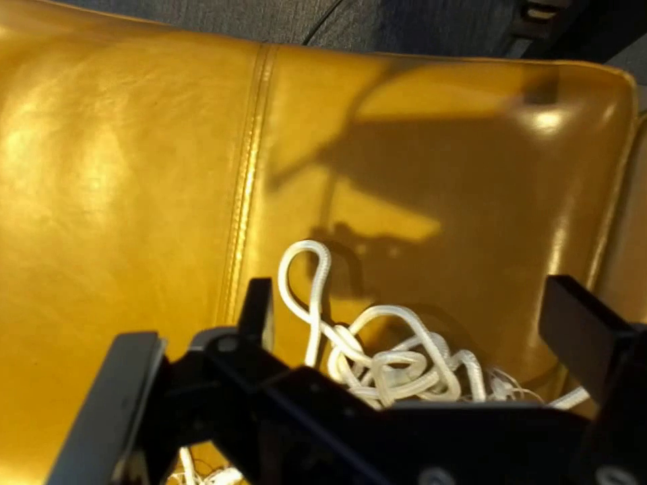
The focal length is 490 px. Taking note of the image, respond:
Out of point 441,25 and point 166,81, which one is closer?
point 166,81

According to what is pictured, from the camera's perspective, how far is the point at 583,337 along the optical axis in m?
0.137

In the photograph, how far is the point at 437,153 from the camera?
0.303 meters

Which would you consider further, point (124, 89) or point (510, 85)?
point (124, 89)

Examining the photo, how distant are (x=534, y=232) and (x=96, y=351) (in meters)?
0.306

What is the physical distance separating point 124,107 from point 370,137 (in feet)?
0.562

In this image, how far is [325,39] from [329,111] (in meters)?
0.826

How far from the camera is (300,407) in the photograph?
8.7 cm

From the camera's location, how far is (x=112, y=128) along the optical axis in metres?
0.342

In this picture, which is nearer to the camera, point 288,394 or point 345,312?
point 288,394

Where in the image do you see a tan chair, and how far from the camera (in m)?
[98,168], 0.345 m

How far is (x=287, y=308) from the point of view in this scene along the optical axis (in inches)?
12.84

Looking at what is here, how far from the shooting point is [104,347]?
35.4 centimetres

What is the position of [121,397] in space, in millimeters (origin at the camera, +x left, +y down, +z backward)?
(39, 30, -94)

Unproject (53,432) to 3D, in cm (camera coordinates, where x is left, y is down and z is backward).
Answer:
(19.9, 14.0, -36.3)

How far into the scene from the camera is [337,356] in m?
0.316

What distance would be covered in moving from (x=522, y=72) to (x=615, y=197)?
90mm

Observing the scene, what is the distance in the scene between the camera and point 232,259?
335 millimetres
